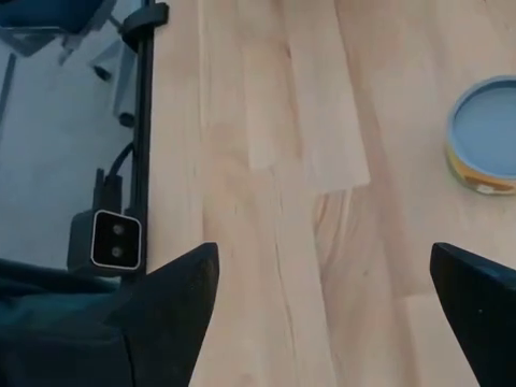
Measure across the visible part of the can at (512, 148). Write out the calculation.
Actual size ≈ 6.8 cm
Edges: (512, 75), (512, 194)
Apparent size = 194 - 75 = 119 px
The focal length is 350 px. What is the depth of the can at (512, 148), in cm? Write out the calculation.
Depth = focal length × actual size / apparent size = 350 × 6.8 / 119 = 20.0 cm
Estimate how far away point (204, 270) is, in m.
0.09
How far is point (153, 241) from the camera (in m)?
0.30
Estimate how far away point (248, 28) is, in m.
0.33
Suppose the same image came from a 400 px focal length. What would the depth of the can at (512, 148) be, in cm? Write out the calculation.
Depth = focal length × actual size / apparent size = 400 × 6.8 / 119 = 22.9 cm
